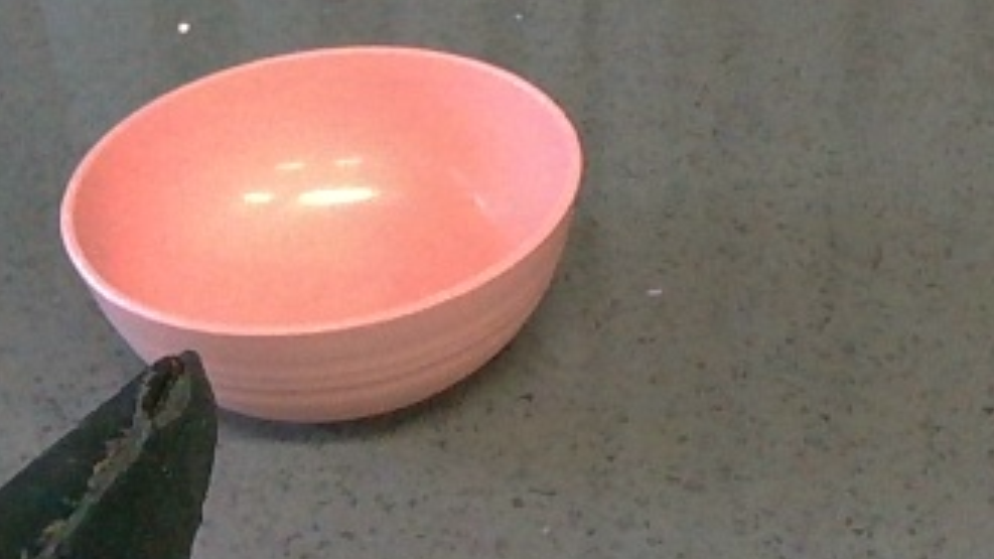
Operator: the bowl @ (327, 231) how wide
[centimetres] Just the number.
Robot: 12.4
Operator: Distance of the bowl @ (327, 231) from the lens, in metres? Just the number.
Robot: 0.380
